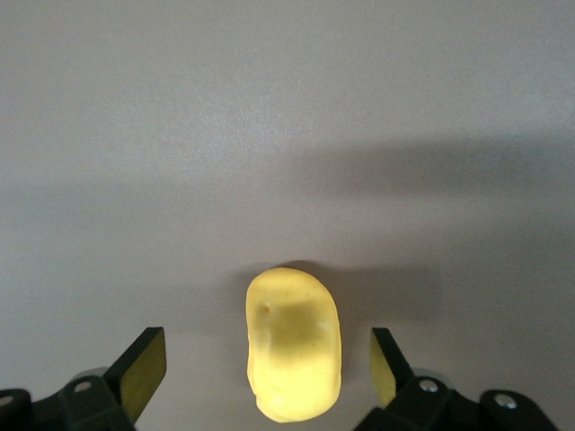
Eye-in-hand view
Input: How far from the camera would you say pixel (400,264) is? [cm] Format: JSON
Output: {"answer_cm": 21.2}
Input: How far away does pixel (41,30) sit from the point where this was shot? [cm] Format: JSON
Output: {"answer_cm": 22.3}
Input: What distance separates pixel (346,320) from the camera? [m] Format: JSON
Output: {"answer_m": 0.224}
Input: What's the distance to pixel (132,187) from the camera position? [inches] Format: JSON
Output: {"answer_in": 9.2}
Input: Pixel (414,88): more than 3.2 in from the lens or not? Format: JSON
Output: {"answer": true}
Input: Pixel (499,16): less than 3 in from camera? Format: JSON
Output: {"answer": false}
